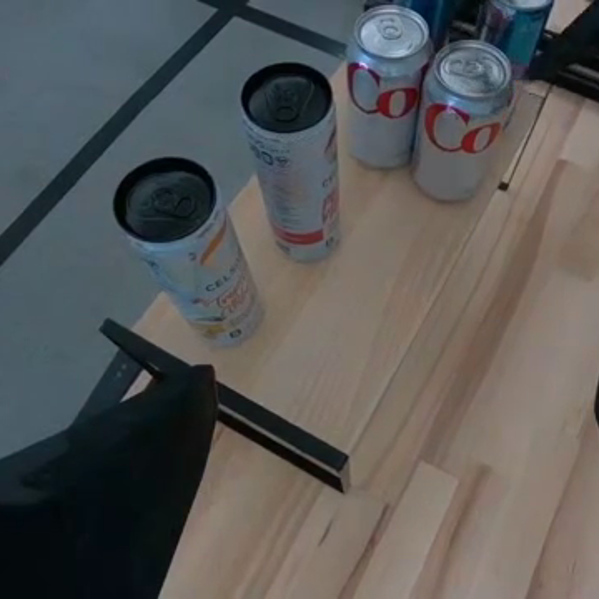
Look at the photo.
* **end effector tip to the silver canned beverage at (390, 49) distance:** 13.2 in
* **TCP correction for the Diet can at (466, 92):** right by 2.1 in / up by 2.6 in
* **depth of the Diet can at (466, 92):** 14.5 in
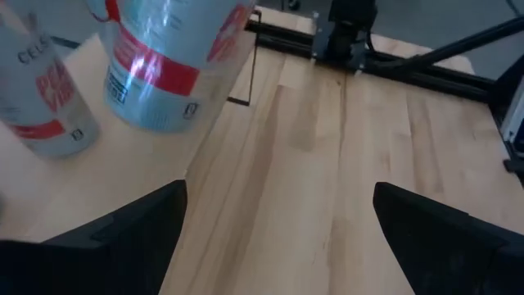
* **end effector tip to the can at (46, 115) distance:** 7.8 in
